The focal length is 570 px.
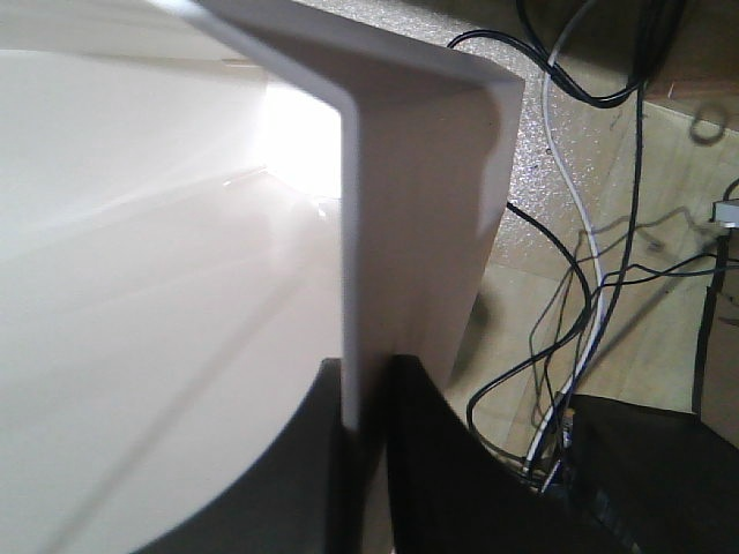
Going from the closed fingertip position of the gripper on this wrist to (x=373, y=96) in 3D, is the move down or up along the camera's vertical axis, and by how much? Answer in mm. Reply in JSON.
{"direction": "up", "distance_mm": 58}

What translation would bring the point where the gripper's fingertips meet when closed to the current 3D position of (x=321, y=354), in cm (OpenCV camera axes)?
(-3.0, 2.8, 22.7)

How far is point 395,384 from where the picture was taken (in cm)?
10.3

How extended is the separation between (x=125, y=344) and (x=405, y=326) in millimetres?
227

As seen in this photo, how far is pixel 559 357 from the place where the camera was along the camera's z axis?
2.536ft

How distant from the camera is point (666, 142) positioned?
70.9cm

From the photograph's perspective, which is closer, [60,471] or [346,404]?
[346,404]

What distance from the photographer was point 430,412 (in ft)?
0.305

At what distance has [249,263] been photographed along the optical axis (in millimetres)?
439

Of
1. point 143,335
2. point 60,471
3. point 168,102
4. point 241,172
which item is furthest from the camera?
point 241,172

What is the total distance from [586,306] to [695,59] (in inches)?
12.45

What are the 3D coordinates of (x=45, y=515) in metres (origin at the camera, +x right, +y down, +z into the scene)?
(-0.123, 0.097, 0.217)

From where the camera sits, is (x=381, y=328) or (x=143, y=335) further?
(x=143, y=335)

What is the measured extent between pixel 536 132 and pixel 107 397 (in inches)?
23.12

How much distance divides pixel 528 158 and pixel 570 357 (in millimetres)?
273

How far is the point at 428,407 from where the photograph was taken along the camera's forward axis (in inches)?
3.70

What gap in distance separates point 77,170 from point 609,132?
1.940 ft

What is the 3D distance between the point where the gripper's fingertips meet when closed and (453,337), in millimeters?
109

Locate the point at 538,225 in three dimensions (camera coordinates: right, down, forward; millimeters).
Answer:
(214, -43, 732)

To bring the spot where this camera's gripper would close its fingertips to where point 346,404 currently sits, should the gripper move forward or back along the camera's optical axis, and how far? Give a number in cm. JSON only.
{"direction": "back", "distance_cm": 2.7}

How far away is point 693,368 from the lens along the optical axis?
30.84 inches

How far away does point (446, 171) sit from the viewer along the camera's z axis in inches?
5.92

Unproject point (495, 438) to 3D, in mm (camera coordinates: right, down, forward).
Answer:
(174, 249, 803)

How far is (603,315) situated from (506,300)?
0.130 metres

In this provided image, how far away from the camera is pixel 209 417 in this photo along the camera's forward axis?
27.4cm

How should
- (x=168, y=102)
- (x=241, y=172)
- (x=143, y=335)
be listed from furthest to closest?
1. (x=241, y=172)
2. (x=168, y=102)
3. (x=143, y=335)

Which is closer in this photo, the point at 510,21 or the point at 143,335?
the point at 143,335
